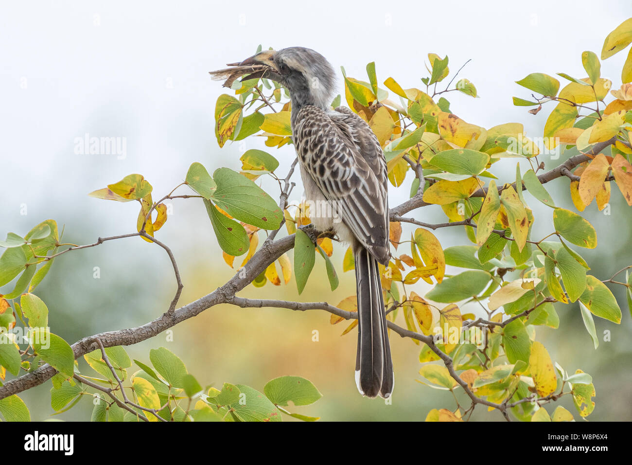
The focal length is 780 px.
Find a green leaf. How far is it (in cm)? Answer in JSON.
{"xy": [245, 200], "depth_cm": 74.0}
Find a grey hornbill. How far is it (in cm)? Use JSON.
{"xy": [340, 186], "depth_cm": 94.3}
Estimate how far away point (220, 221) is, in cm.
75.8
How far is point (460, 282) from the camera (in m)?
0.884
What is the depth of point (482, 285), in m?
0.883
